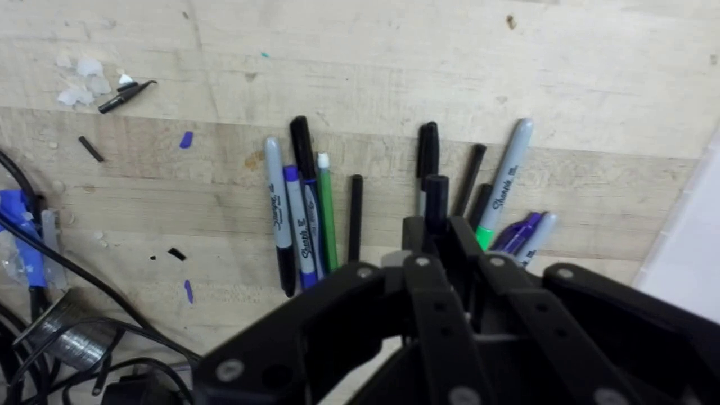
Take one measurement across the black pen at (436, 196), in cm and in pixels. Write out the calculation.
True size ≈ 2.5 cm
Edges: (436, 174), (436, 235)
Size in pixels = 235 - 174 = 61 px
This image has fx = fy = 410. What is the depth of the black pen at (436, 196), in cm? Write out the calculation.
Distance from the camera = focal length · true size / size in pixels = 410 · 2.5 / 61 = 16.8 cm
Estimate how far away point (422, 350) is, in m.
0.083
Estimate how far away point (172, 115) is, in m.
0.282
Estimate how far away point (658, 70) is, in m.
0.278
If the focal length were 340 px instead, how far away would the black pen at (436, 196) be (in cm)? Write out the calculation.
Distance from the camera = focal length · true size / size in pixels = 340 · 2.5 / 61 = 13.9 cm
